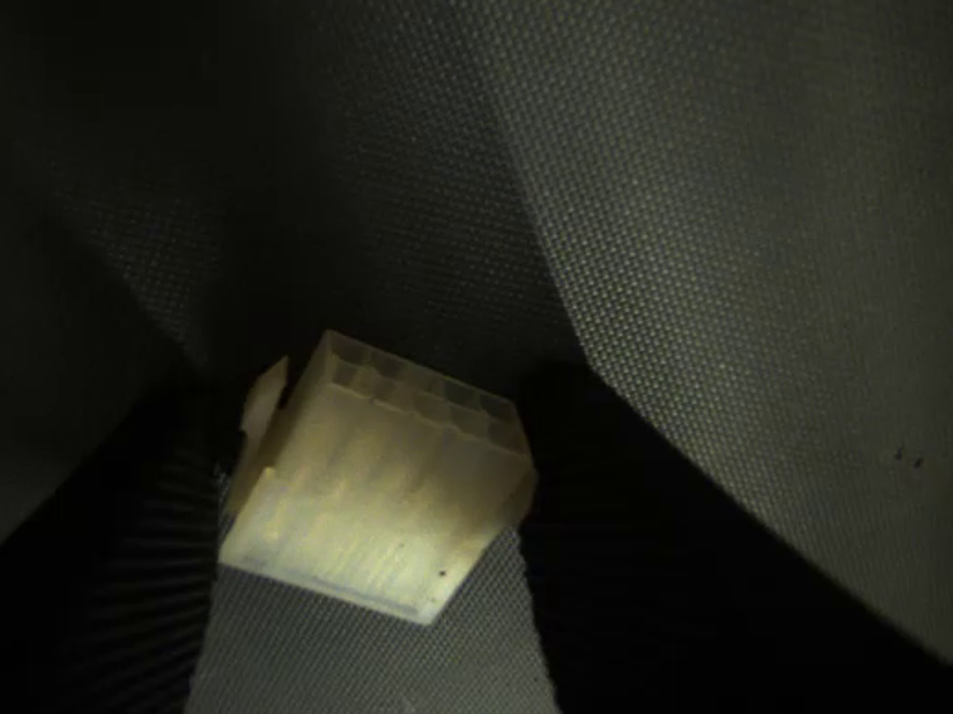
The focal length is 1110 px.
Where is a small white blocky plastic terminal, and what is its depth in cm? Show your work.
Location: (375, 487)
Endpoints: (343, 600), (414, 366)
Apparent size = sqrt((414 - 343)^2 + (600 - 366)^2) = 245 px
Actual size: about 2.6 cm
Distance from the camera = focal length * actual size / apparent size = 1110 * 2.6 / 245 = 11.8 cm
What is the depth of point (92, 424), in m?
0.12
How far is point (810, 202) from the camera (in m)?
0.12
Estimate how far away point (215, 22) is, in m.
0.10
